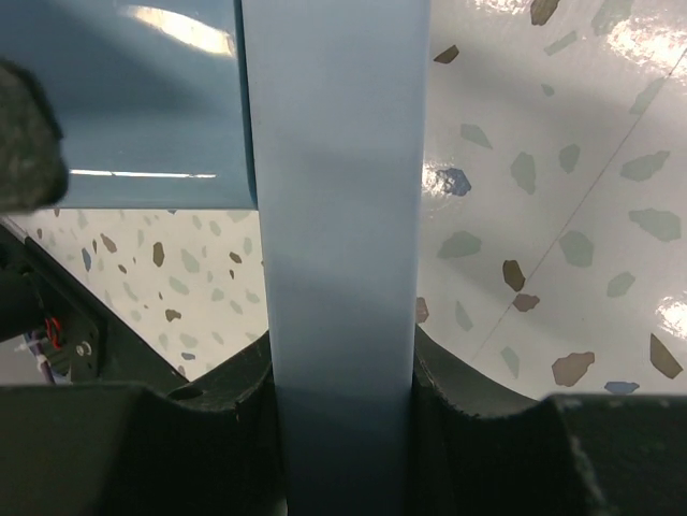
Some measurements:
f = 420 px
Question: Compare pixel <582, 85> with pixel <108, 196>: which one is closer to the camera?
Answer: Pixel <108, 196>.

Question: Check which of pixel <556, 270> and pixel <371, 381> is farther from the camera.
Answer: Pixel <556, 270>.

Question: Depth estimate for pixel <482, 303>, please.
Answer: 7.4 in.

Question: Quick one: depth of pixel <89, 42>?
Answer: 2.4 in.

